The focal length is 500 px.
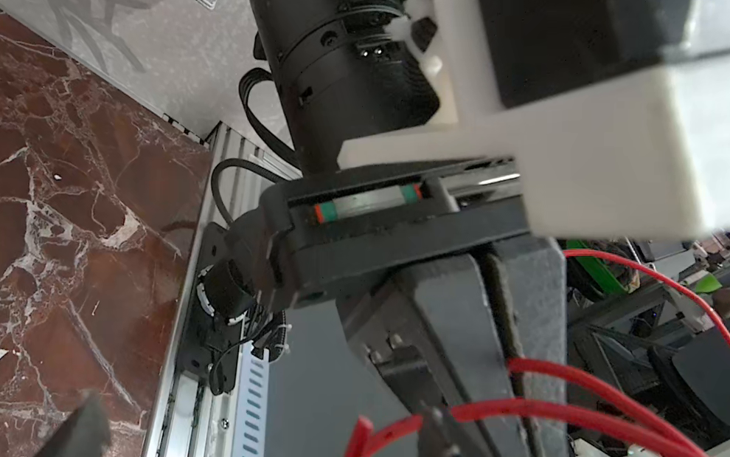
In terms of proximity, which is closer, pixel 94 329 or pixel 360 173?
pixel 360 173

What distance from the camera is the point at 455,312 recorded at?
13.4 cm

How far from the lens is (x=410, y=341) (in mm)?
141

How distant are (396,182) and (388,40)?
0.182ft

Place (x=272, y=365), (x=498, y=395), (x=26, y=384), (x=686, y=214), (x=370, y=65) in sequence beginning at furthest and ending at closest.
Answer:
(x=272, y=365) > (x=26, y=384) > (x=370, y=65) > (x=498, y=395) > (x=686, y=214)

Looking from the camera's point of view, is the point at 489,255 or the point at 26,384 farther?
the point at 26,384

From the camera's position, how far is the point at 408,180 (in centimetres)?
14.4

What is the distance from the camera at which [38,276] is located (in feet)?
1.430

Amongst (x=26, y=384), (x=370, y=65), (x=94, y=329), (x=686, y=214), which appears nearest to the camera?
(x=686, y=214)

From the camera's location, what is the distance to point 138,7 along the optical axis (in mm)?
648

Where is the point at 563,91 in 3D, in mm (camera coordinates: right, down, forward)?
(29, -20, 80)

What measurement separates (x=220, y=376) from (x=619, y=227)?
0.517m

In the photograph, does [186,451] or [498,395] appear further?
[186,451]

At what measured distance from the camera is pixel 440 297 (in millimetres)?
133

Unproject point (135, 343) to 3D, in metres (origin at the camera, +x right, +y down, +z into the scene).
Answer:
(-0.234, 0.109, 0.487)

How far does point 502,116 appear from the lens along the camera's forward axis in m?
0.091

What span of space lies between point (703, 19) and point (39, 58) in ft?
2.294

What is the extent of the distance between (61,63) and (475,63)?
67.4 centimetres

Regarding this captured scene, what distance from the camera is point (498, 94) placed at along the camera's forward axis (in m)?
0.092

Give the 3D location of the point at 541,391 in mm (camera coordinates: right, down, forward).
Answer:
(41, 36, 141)

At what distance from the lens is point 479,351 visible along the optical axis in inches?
5.33

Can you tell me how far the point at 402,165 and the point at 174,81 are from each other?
70.1 centimetres

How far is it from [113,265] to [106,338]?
7.8cm
